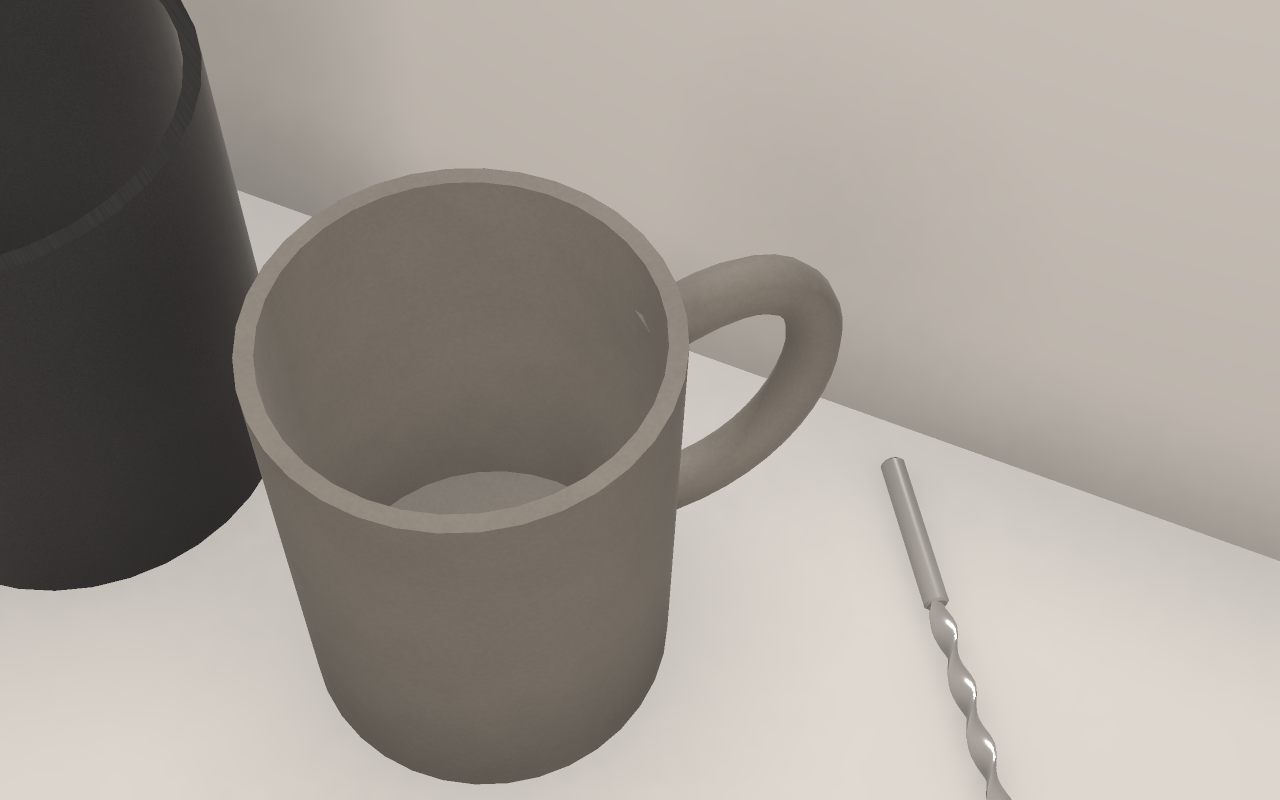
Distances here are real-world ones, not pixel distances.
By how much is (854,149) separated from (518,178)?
0.063 metres

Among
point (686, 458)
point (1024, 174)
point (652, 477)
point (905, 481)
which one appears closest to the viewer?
point (652, 477)

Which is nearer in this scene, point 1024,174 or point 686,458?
point 1024,174

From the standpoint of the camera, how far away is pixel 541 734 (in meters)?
0.290

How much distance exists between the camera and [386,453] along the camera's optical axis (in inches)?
12.49

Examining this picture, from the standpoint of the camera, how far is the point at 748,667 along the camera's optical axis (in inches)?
12.50

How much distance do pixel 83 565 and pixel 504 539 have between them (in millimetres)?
120

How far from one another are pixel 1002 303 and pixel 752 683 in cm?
8.4

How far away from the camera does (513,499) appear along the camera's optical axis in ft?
1.091

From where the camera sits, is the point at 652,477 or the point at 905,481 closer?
the point at 652,477

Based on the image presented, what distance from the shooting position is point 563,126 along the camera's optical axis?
1.048 feet

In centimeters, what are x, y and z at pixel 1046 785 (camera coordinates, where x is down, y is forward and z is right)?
(7.0, 30.6, 7.3)

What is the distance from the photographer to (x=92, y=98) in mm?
323

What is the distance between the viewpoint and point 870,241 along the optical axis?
0.310 meters

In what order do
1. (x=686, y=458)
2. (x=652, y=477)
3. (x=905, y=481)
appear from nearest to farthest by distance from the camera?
(x=652, y=477), (x=686, y=458), (x=905, y=481)

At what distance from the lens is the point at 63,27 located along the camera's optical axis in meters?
0.309

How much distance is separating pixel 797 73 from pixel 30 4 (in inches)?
5.46

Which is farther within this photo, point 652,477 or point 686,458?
point 686,458

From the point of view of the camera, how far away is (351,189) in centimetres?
36.4

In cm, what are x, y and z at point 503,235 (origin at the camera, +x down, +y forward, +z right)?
(-2.7, 27.6, -2.2)

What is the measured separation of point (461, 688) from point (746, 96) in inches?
4.41

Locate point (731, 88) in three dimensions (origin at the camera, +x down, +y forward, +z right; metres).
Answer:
(-0.054, 0.294, 0.016)

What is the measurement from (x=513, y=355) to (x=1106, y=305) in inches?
4.15
